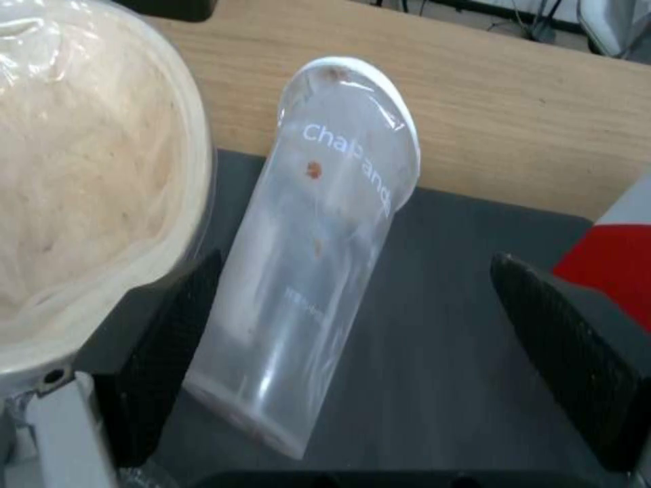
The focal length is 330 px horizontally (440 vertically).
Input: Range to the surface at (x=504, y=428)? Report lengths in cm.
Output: roughly 18 cm
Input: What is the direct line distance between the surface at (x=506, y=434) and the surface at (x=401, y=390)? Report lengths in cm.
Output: roughly 6 cm
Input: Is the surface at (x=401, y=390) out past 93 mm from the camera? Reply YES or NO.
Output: YES
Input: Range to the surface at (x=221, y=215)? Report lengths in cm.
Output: roughly 22 cm
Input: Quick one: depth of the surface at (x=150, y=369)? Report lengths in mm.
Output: roughly 79 mm
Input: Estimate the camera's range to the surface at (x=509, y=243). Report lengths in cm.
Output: roughly 24 cm
